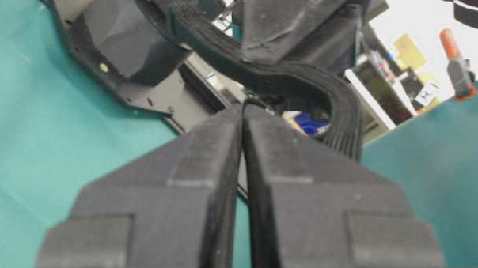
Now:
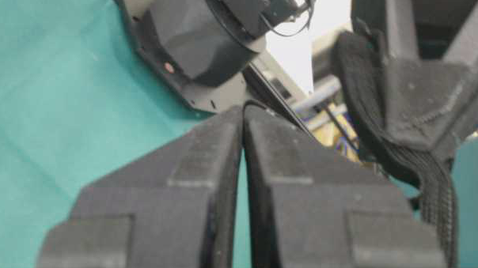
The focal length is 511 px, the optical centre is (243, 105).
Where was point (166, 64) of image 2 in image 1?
[101, 64]
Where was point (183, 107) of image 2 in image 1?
[120, 106]
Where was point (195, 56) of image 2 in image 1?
[129, 56]
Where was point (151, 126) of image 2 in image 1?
[88, 124]
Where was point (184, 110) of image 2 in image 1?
[121, 108]
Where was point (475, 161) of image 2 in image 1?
[404, 145]
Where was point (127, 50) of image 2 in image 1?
[60, 52]
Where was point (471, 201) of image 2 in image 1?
[401, 181]
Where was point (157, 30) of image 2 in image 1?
[91, 33]
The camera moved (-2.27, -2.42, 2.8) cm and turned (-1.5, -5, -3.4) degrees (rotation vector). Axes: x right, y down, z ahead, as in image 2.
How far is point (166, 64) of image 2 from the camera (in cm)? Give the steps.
Match in image 1: (101, 64)
Lens distortion: small
Corrected for the turn = (101, 64) rotated by (1.5, 5, 3.4) degrees = (151, 45)
Parallax in y = 45 − 64 = -19 px
Pixels from centre = 45 − 105 = -60 px
Depth = (focal length × move down − pixels from centre × move ahead) ÷ parallax = (511 × (-2.42) − (-60) × 2.8) ÷ (-19) = (-1236.62 − (-168)) ÷ (-19) = -1068.62 ÷ (-19) = 56.2 cm
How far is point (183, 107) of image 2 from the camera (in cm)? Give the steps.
Match in image 1: (120, 106)
Lens distortion: small
Corrected for the turn = (120, 106) rotated by (1.5, 5, 3.4) degrees = (167, 87)
Parallax in y = 87 − 107 = -20 px
Pixels from centre = 87 − 105 = -18 px
Depth = (focal length × move down − pixels from centre × move ahead) ÷ parallax = (511 × (-2.42) − (-18) × 2.8) ÷ (-20) = (-1236.62 − (-50.4)) ÷ (-20) = -1186.22 ÷ (-20) = 59.3 cm
